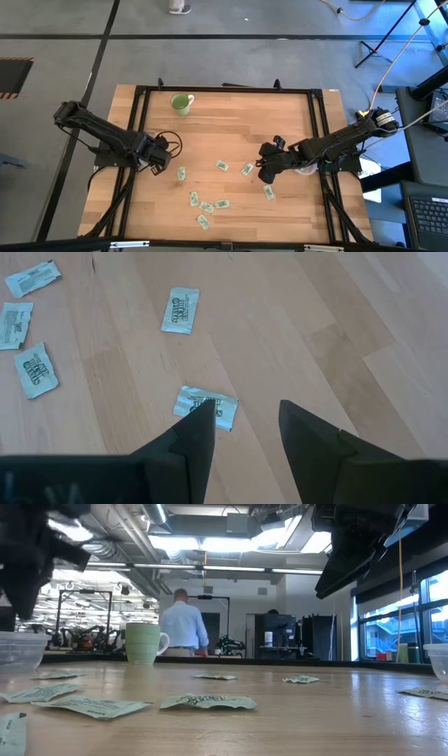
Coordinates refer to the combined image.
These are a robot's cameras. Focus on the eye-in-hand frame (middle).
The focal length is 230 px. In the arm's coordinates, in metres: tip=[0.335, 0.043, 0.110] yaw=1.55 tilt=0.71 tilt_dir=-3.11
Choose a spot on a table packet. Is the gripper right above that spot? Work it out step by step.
Table packet: at (225, 412)
Where the gripper would land: (240, 439)
Error right in the image ≈ -0.015 m
Error up in the image ≈ 0.027 m
Image right, in the arm's axes = (cos(yaw), sin(yaw)) = (cos(1.55), sin(1.55)) = (0.021, 1.000)
Image up, in the arm's axes = (-sin(yaw), cos(yaw)) = (-1.000, 0.021)
Move = error right × image right + error up × image up = -0.015 × (0.021, 1.000) + 0.027 × (-1.000, 0.021) = (-0.027, -0.014) m
Target = tip + move = (0.335, 0.043) + (-0.027, -0.014) = (0.308, 0.029) m
Length of the move = √((-0.027)² + (-0.014)²) = 0.030 m
Lined up (within 0.02 m)? 0.030 ≥ 0.02, so no
